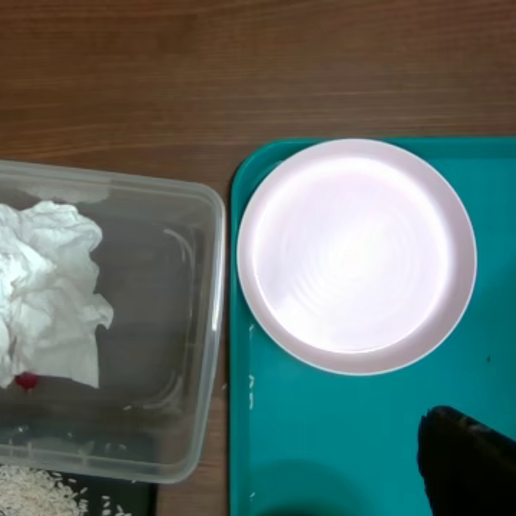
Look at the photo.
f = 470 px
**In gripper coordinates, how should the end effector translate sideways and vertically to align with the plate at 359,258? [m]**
To line the gripper up with the plate at 359,258 in its own frame, it should move 0.132 m right and 0.096 m down.

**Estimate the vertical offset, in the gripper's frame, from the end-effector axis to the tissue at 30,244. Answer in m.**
The TCP, moving up or down in the gripper's own frame to center on the tissue at 30,244, needs to go 0.071 m down.

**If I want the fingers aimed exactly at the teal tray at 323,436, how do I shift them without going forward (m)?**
0.100 m right and 0.219 m down to line up with the teal tray at 323,436.

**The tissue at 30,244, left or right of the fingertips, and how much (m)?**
It comes to 0.126 m left.

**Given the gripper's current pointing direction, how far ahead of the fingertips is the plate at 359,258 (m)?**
0.275 m.

